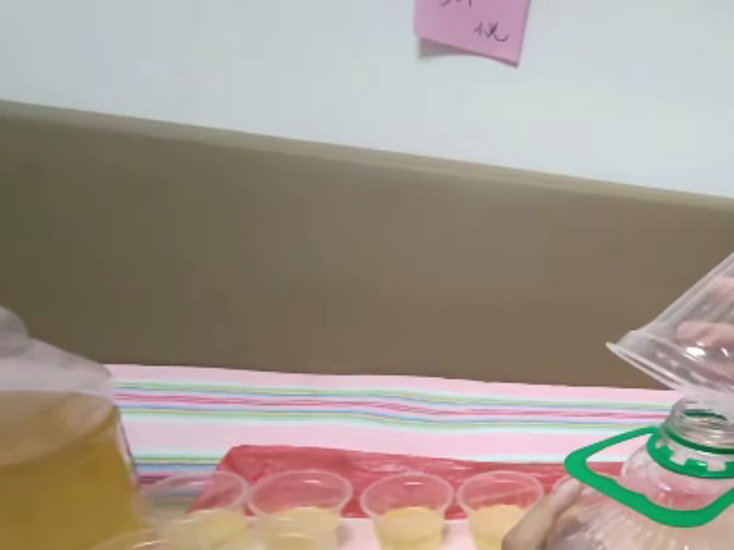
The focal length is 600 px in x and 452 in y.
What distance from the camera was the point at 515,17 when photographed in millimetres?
900

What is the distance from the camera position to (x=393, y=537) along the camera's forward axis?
0.48 meters

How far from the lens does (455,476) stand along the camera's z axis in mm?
579

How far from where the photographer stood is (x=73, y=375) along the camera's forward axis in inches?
18.12

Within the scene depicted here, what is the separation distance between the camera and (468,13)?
904 millimetres

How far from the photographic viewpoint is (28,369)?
44.1 cm

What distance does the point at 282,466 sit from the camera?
598 millimetres
